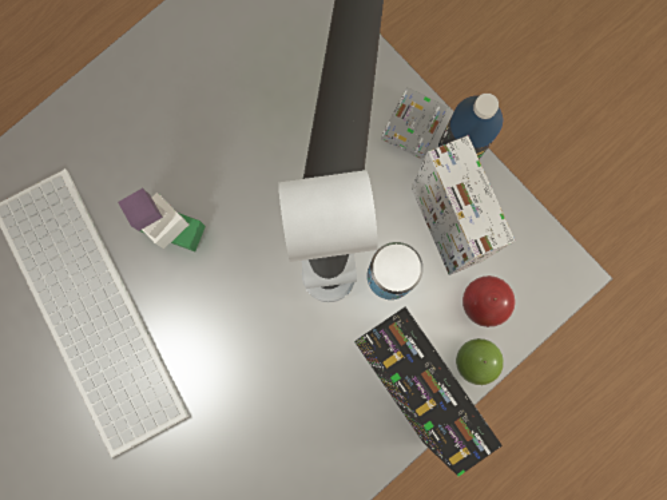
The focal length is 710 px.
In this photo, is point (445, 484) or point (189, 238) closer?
point (189, 238)

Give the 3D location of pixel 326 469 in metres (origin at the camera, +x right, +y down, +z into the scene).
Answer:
(-0.010, 0.330, 1.061)

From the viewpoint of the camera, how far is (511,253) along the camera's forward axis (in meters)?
1.11

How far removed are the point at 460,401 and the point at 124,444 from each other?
541 millimetres

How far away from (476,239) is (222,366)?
1.433 feet

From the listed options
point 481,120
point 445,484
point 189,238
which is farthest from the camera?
point 445,484

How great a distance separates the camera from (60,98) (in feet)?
3.76

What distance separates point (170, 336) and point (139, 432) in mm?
150

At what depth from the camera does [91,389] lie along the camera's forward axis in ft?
3.49

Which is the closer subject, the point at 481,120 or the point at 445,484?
the point at 481,120

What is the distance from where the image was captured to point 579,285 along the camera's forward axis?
1.10 meters

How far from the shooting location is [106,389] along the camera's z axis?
3.484ft

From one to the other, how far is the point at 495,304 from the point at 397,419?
228 mm

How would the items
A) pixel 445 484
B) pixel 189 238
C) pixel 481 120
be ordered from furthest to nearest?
1. pixel 445 484
2. pixel 189 238
3. pixel 481 120

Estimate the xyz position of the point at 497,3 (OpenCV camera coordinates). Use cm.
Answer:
(49.2, -73.8, 216.3)

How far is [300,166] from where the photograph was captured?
3.709 feet

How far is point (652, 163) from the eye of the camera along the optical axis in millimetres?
2090

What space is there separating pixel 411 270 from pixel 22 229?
603mm

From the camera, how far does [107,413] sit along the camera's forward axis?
41.60 inches

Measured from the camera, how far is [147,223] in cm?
96.5

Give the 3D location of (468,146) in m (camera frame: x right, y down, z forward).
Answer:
(0.174, -0.133, 0.926)

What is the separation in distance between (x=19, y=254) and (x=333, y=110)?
71.2 centimetres
